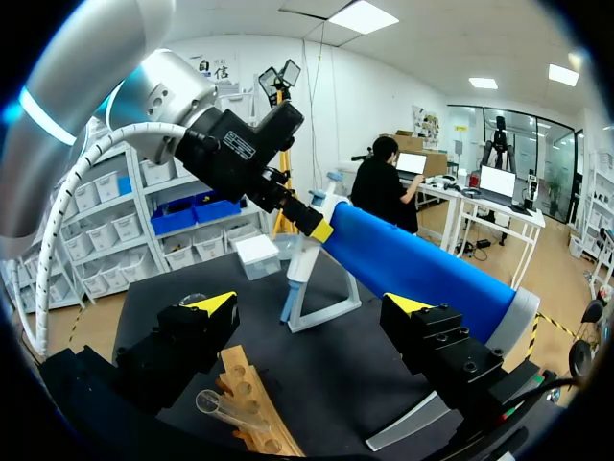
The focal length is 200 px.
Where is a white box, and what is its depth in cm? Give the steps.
Pixel: (259, 254)
Opposite edges: (241, 262), (279, 249)
Size in pixels = √((279 − 241)² + (262 − 249)²) = 40 px
Physical size ≈ 10.8 cm
Distance from the camera = focal length × physical size / size in pixels = 200 × 10.8 / 40 = 54.0 cm
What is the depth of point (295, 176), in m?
2.49
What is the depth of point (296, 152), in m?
2.40
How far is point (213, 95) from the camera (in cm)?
14.2
